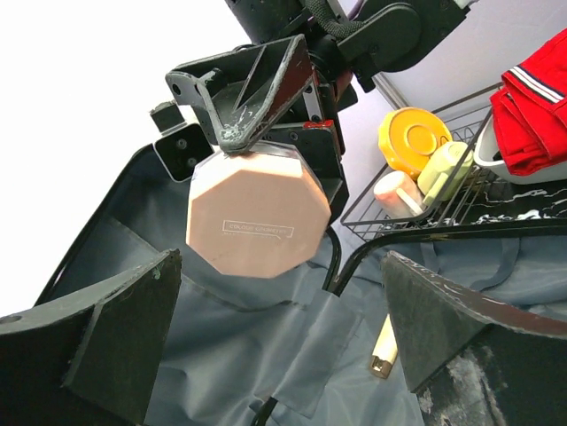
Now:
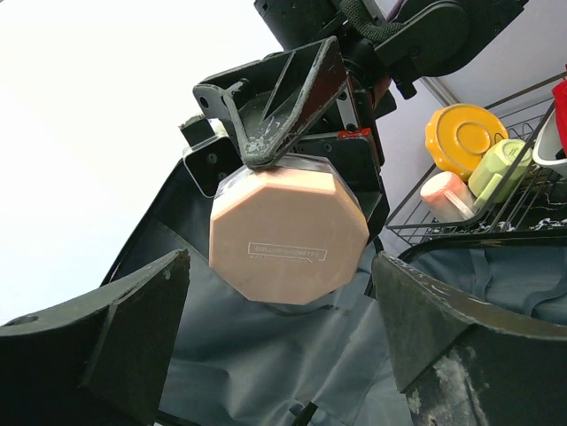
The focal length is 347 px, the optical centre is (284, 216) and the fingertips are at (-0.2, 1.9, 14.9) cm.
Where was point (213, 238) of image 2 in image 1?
[191, 216]
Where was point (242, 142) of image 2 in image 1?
[217, 128]
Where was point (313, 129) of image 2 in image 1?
[281, 119]
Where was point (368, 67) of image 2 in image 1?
[331, 61]
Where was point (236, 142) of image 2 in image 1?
[209, 129]
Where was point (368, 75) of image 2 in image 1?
[332, 70]
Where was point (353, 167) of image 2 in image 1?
[317, 155]
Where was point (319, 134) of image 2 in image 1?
[286, 124]
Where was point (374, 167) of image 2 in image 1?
[335, 155]
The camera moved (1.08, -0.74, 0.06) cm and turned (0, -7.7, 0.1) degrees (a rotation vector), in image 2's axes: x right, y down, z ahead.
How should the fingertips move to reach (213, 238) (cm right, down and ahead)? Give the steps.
Same point in image 1: (191, 216)
Lens distortion: small
Corrected for the turn = (191, 216) rotated by (0, 7.7, -0.1) degrees = (240, 216)
Disparity in x = 240 - 213 = 27 px
Pixels from centre = 240 - 284 = -44 px
Depth = (focal length · move right - pixels from centre · move ahead) / disparity = (347 · 1.08 - (-44) · 0.06) / 27 = (374.76 - (-2.64)) / 27 = 377.4 / 27 = 14.0 cm
Right of the camera = (x - centre x) · depth / focal length = (213 - 284) · 14.0 / 347 = -2.9 cm
Down from the camera = (y - centre y) · depth / focal length = (238 - 216) · 14.0 / 347 = 0.9 cm
From the fingertips = (right, down, depth) - fingertips = (-2.9, 0.9, 14.0) - (-0.2, 1.9, 14.9) = (-2.7, -1.0, -0.9) cm
Between the fingers? maybe
